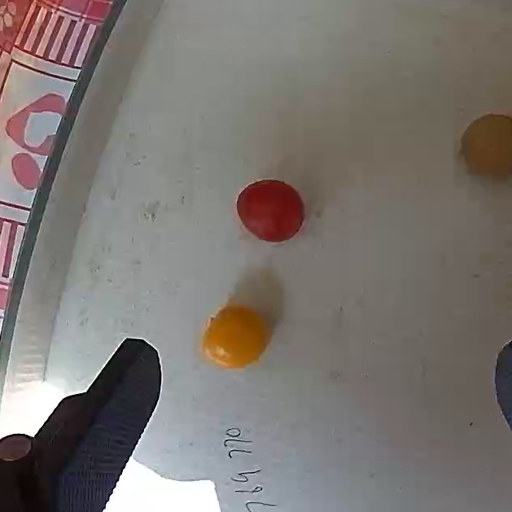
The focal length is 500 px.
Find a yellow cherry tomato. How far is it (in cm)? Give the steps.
Pixel: (234, 339)
Endpoints: (208, 322), (262, 352)
Apparent span = √((262 - 208)² + (352 - 322)²) = 62 px
Physical span ≈ 2.0 cm
Distance from the camera = focal length · physical span / apparent span = 500 · 2.0 / 62 = 16.1 cm
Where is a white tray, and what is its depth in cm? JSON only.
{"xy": [325, 56], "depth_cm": 20.3}
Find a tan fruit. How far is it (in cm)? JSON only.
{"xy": [492, 144], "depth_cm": 17.2}
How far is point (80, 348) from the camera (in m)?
0.175
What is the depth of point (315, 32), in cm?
20.6
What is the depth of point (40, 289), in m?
0.164
